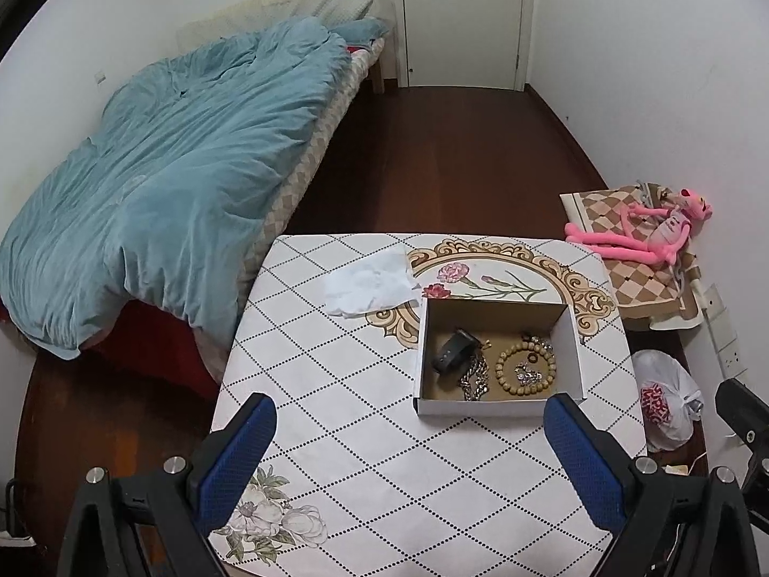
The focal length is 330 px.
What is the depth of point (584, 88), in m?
1.172
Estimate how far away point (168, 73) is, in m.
1.138
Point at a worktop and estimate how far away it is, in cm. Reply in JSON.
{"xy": [352, 471], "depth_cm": 32.6}
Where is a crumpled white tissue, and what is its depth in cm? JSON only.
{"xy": [371, 285], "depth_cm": 45.9}
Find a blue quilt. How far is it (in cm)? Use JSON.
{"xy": [164, 192], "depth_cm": 38.4}
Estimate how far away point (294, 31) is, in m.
1.091
